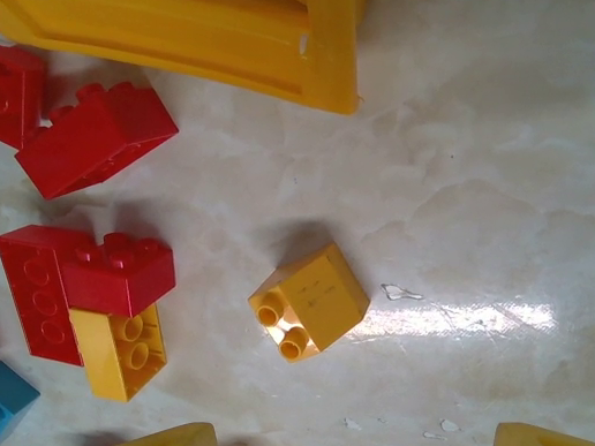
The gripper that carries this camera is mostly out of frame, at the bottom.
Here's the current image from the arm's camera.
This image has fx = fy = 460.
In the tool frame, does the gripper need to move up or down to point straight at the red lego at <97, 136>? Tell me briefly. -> It's up.
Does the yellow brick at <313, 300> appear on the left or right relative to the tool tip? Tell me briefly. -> Left.
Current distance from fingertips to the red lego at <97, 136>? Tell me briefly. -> roughly 136 millimetres
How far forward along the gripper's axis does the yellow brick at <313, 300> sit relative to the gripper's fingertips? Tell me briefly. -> 83 millimetres or so.
